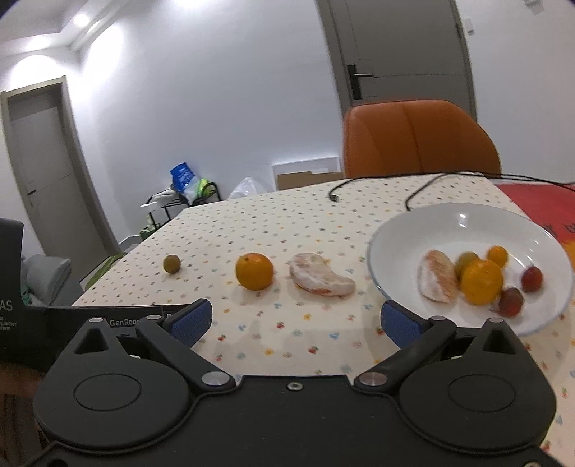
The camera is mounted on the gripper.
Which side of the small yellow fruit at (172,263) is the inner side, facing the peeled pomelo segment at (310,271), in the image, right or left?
right
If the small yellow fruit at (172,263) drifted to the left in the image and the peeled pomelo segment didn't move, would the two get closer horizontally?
no
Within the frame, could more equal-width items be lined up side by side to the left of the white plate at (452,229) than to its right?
yes
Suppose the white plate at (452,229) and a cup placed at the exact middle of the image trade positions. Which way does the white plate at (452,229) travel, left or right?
left
